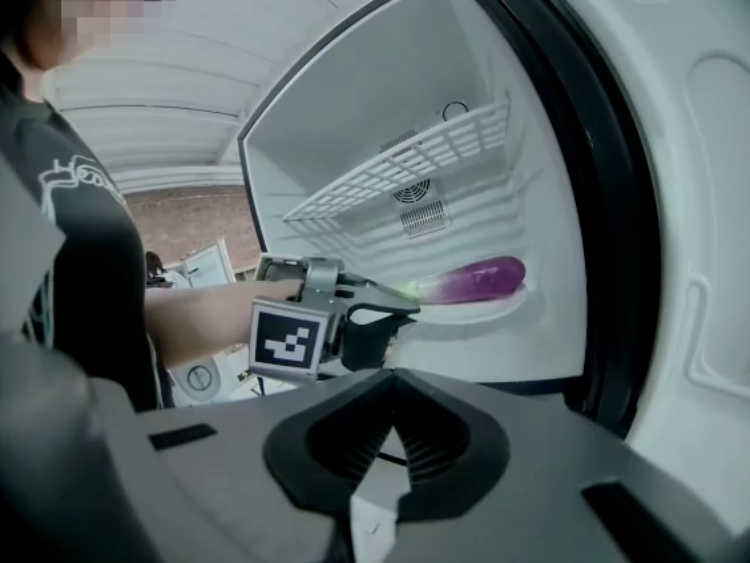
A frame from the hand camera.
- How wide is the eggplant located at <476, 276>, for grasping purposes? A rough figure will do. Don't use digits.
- Four centimetres
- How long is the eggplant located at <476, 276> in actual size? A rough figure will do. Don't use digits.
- Fifteen centimetres
